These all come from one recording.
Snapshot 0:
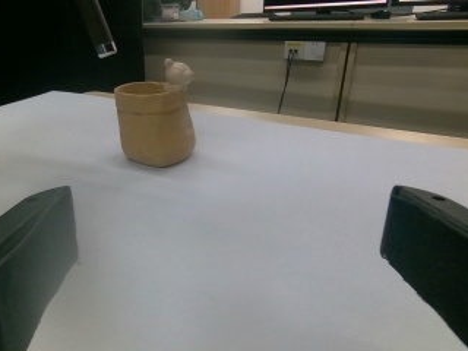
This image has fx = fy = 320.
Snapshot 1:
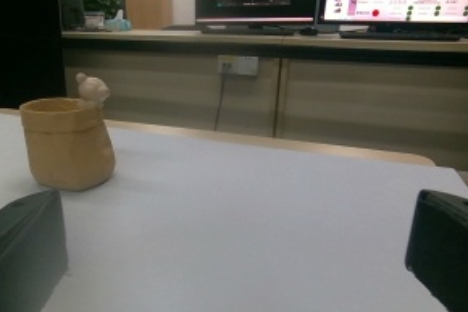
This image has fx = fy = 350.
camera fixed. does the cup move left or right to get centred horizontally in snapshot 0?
right
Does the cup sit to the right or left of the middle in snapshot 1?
left
